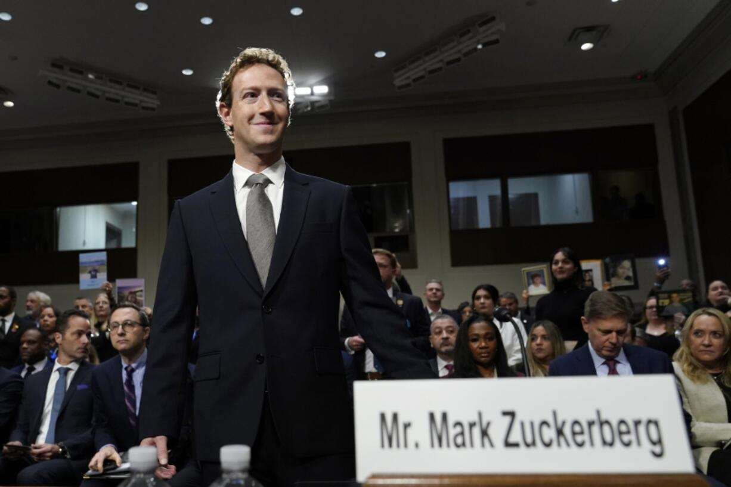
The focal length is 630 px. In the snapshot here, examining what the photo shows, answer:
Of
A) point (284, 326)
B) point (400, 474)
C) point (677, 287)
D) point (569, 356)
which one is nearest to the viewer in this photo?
point (400, 474)

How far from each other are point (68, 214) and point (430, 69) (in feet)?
21.0

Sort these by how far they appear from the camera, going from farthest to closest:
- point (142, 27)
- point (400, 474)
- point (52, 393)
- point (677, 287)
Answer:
point (677, 287)
point (142, 27)
point (52, 393)
point (400, 474)

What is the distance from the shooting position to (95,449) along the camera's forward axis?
349 centimetres

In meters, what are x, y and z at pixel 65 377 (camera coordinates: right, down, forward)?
(-1.87, 0.83, 3.92)

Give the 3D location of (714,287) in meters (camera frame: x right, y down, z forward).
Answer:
(3.35, 0.42, 6.04)

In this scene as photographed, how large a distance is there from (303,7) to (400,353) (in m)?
6.32

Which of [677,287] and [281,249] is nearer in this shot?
[281,249]

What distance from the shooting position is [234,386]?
4.04ft

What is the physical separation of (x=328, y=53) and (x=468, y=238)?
3.38 m

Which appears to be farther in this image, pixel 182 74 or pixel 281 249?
pixel 182 74

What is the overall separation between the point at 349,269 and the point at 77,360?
3.23m

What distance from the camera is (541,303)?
4.54 meters

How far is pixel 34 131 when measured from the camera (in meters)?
10.1

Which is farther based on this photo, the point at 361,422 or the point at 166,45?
the point at 166,45

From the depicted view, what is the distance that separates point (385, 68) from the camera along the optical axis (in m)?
8.52

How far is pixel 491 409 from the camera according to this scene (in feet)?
2.26

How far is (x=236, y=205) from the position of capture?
4.59ft

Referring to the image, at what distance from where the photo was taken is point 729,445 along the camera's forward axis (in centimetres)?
281

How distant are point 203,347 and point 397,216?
837cm

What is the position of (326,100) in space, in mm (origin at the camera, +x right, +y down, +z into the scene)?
(-541, -1981, 8703)

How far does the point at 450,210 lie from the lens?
9.52 metres

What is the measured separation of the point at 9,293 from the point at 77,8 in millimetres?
3129
